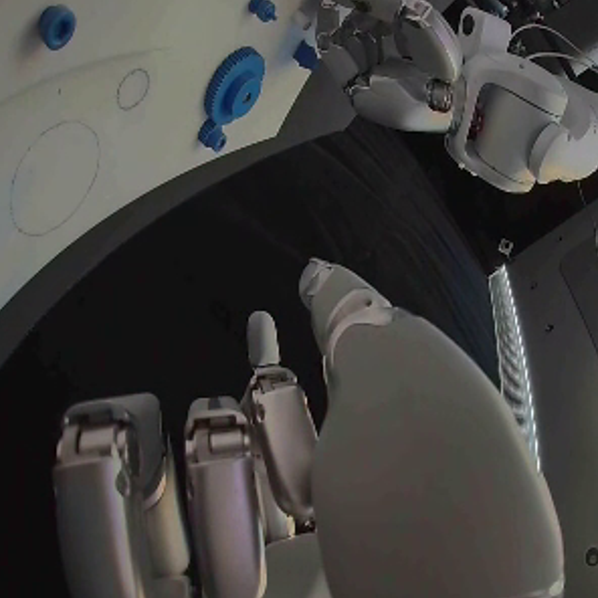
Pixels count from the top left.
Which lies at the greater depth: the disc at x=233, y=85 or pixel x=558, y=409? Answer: pixel x=558, y=409
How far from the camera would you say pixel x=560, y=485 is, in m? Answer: 0.816m
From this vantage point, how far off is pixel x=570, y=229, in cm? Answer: 154.3cm
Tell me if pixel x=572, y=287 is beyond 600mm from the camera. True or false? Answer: true
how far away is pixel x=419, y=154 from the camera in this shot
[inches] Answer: 88.3in
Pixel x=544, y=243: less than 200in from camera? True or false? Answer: true
